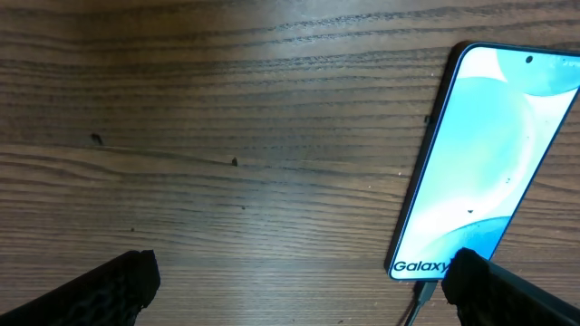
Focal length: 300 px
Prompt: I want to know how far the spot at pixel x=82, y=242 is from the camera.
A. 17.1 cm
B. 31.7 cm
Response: A

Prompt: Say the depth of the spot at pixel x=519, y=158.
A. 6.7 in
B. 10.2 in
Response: A

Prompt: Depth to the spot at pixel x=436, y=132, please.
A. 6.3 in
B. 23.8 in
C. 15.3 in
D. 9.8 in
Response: A

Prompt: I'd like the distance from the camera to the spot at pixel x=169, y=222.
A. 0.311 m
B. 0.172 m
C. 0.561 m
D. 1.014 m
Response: B

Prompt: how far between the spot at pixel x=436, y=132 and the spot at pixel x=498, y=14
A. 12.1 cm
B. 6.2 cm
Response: B

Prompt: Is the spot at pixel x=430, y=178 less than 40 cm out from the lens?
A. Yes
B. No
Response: A

